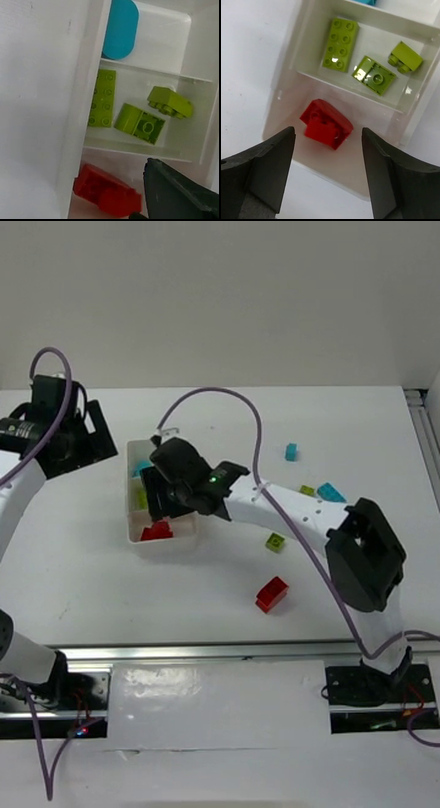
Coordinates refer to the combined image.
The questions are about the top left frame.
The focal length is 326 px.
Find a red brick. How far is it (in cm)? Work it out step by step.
Pixel: (107, 190)
Endpoints: (99, 208), (116, 178)
Size in pixels = √((116 − 99)² + (208 − 178)²) = 34 px
Physical size ≈ 3.7 cm
Depth = focal length × physical size / size in pixels = 326 × 3.7 / 34 = 35.5 cm
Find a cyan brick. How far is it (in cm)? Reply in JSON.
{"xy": [121, 26], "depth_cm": 33.5}
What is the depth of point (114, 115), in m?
0.383
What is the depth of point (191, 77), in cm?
34.0
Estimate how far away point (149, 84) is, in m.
0.387
